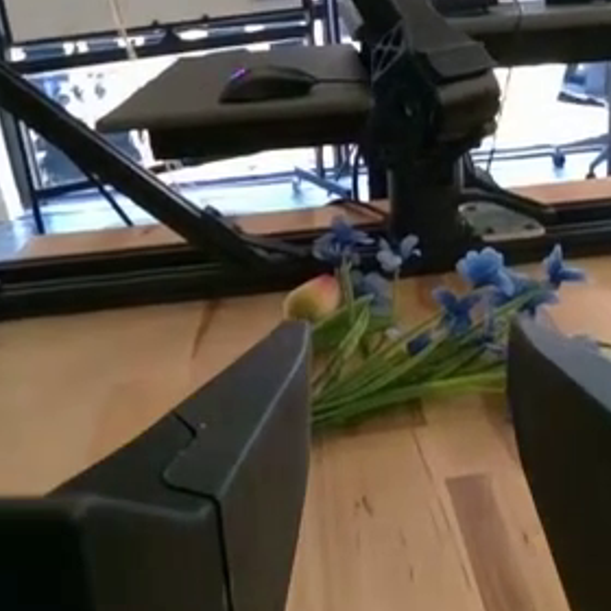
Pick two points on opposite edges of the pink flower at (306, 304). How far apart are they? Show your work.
Physical span ≈ 3.8 cm
Endpoints: (284, 315), (339, 288)
Span in pixels = √((339 - 284)² + (315 - 288)²) = 61 px
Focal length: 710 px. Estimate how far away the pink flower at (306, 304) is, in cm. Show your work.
Depth = focal length · physical span / span in pixels = 710 · 3.8 / 61 = 44.2 cm
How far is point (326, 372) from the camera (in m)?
0.386
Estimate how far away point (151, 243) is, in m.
0.583
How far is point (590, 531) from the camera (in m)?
0.078
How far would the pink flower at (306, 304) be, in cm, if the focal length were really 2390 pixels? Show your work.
Depth = focal length · physical span / span in pixels = 2390 · 3.8 / 61 = 148.9 cm
